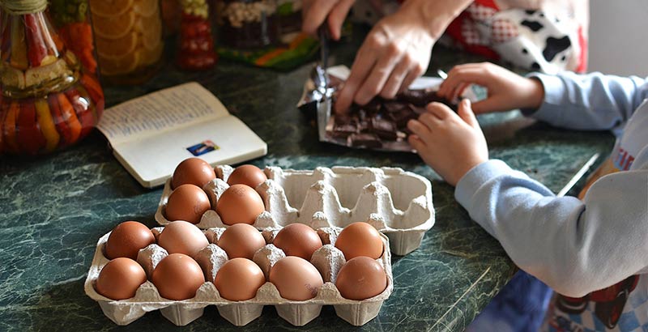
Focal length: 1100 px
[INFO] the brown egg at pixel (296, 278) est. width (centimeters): 4.2
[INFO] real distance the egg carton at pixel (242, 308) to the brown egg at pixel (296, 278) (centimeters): 5.2
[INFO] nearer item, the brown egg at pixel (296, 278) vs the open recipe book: brown egg
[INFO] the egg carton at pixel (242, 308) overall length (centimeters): 25.7
